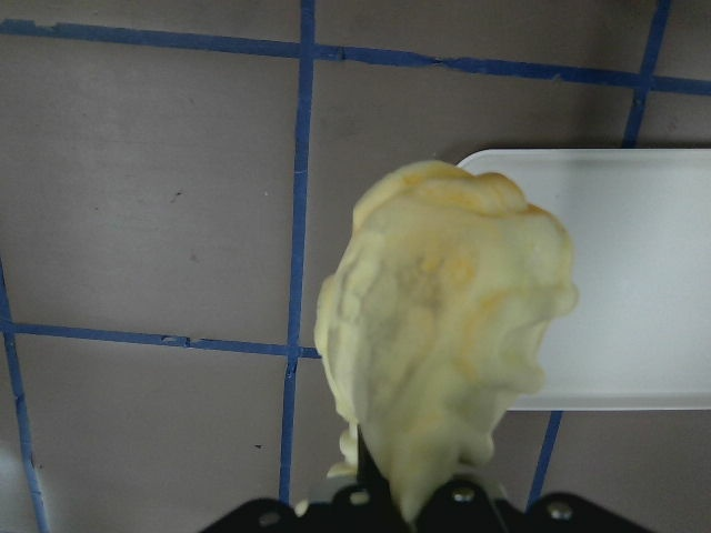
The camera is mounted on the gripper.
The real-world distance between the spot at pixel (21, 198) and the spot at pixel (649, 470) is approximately 58.9 cm.
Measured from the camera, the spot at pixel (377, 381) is 12.9 cm away.
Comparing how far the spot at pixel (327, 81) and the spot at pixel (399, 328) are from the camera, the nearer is the spot at pixel (399, 328).
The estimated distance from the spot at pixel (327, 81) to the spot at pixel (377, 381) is 28.5 cm.
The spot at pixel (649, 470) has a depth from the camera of 47.8 cm.
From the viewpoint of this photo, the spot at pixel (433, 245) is 13.1 cm away.
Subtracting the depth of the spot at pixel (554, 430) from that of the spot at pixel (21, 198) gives -6.6 cm.
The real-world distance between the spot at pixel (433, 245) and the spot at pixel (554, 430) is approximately 39.8 cm.
